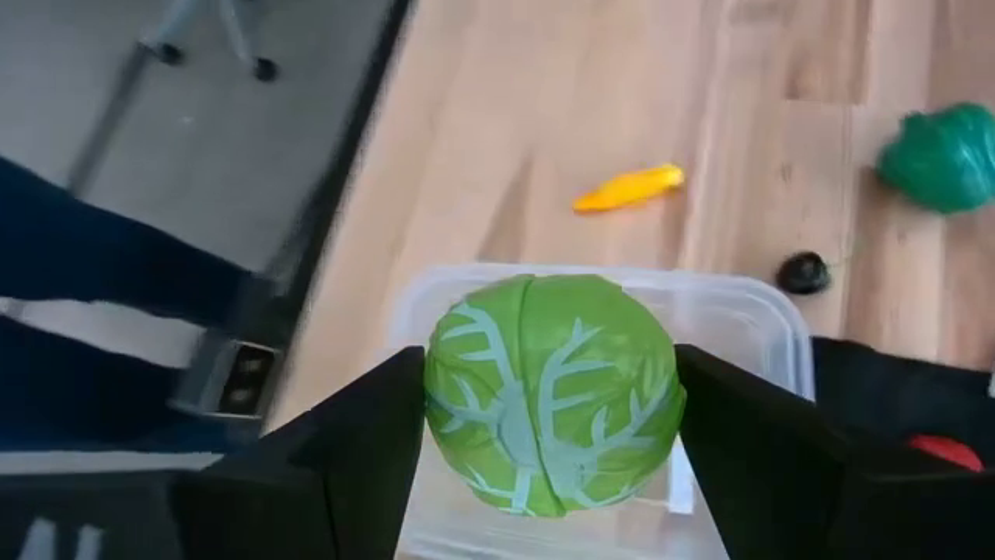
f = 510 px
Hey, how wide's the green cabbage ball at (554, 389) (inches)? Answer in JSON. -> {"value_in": 1.9}
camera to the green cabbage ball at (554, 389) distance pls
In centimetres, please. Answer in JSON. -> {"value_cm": 8.7}
